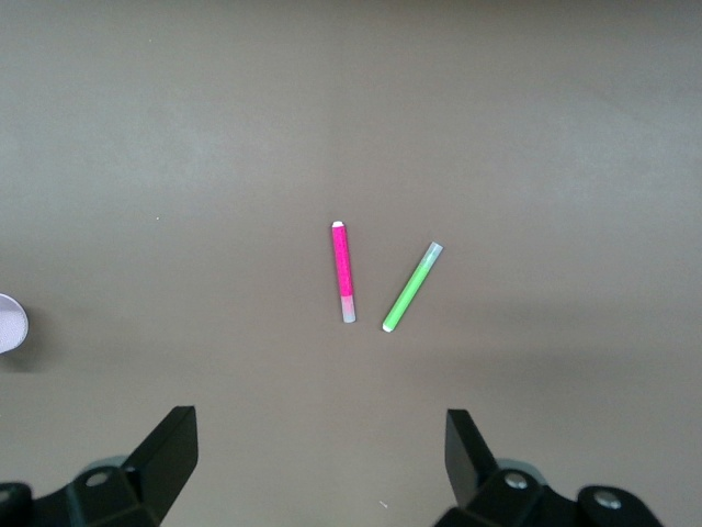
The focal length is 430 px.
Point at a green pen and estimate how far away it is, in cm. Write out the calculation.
Location: (434, 249)
Endpoints: (385, 331), (437, 244)
Size in pixels = √((437 - 385)² + (331 - 244)²) = 101 px
Real size ≈ 13.3 cm
Depth = focal length × real size / size in pixels = 430 × 13.3 / 101 = 56.6 cm
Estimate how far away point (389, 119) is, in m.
0.535
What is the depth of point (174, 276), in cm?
56.6
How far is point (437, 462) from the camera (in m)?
0.595
